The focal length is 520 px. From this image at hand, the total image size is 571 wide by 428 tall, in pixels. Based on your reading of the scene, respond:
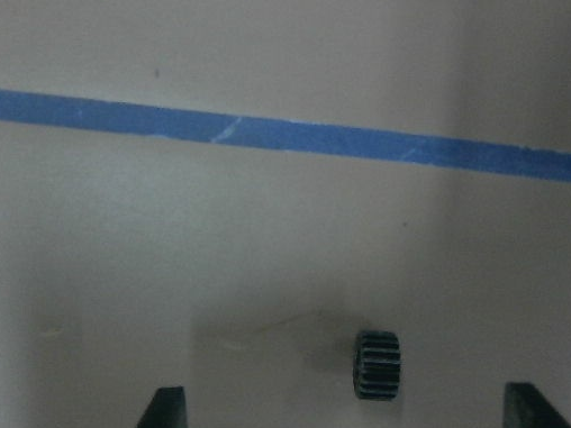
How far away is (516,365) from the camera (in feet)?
0.595

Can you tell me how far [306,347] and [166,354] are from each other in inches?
1.88

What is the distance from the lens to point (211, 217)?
175 mm

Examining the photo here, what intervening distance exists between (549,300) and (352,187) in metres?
0.080

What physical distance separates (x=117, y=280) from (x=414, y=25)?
0.426 feet

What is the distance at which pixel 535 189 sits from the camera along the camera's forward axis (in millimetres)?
175

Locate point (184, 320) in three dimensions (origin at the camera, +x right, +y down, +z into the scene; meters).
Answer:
(-0.034, 0.036, 0.179)

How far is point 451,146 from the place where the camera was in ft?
0.567

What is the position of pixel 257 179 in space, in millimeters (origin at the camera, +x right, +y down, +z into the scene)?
(-9, -12, 174)

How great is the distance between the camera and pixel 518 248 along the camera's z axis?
0.580 feet

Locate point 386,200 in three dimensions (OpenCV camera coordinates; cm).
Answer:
(3.4, -0.5, 17.5)

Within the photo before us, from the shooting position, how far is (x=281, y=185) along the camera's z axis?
6.85 inches

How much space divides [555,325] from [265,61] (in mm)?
135

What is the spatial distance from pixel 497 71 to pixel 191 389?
14.9cm

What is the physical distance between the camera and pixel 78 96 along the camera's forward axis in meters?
0.171

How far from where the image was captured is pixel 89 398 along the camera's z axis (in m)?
0.182

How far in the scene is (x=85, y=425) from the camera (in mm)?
183

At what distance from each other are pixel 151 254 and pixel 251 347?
0.047 m
